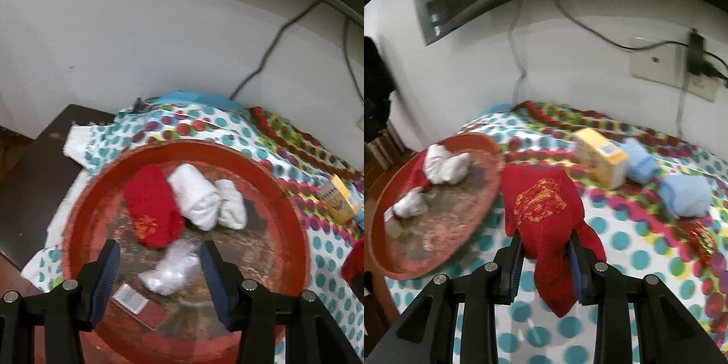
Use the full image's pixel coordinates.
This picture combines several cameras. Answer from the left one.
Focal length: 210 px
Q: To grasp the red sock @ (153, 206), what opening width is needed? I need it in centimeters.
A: 6.2 centimeters
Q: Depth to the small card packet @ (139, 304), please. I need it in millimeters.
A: 200 millimeters
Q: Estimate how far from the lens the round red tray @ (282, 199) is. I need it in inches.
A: 10.9 inches
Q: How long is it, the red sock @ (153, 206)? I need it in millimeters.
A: 99 millimeters
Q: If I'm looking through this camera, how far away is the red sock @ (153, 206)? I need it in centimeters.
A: 24.3 centimeters
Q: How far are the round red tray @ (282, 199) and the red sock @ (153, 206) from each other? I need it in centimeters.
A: 19.7 centimeters
